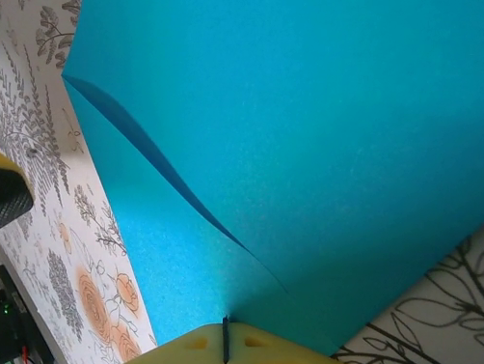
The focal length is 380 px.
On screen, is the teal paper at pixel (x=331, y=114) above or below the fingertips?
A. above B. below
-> A
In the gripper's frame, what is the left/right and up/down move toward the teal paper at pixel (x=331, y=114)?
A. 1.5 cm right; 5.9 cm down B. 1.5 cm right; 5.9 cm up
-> B
